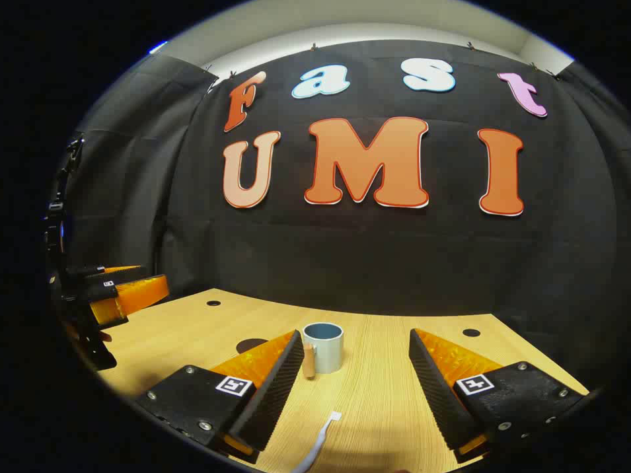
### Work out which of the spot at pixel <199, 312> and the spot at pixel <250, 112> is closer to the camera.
the spot at pixel <199, 312>

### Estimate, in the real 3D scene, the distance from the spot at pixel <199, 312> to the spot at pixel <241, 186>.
0.507 meters

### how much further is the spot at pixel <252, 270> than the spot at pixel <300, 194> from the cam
0.108 meters

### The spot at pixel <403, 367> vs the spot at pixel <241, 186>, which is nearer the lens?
the spot at pixel <403, 367>

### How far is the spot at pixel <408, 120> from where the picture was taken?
0.478 meters

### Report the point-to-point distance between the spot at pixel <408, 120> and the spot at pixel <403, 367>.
0.698 meters

